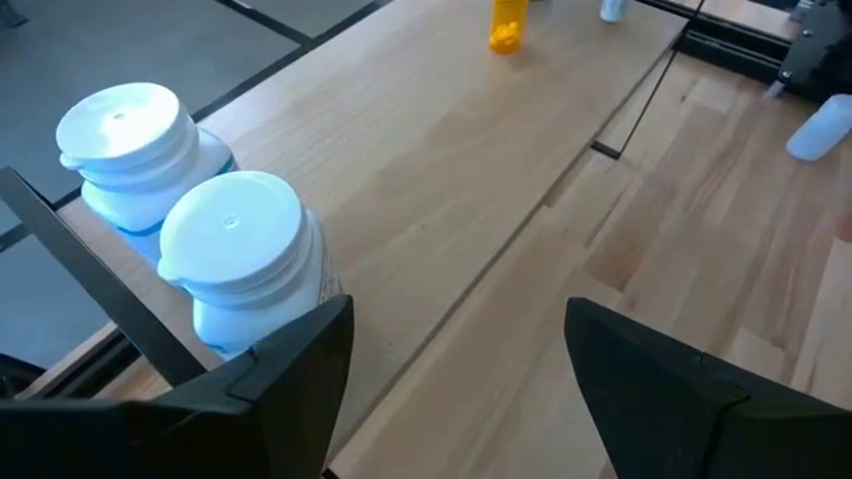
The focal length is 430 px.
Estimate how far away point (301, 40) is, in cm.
205.5
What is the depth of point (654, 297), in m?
0.363
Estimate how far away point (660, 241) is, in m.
0.395
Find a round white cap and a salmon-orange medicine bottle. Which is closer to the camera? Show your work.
Round white cap: pixel (125, 117), depth ≈ 14.2 cm
Salmon-orange medicine bottle: pixel (501, 28), depth ≈ 29.6 cm
Comparison: 14.2 < 29.6
Answer: round white cap
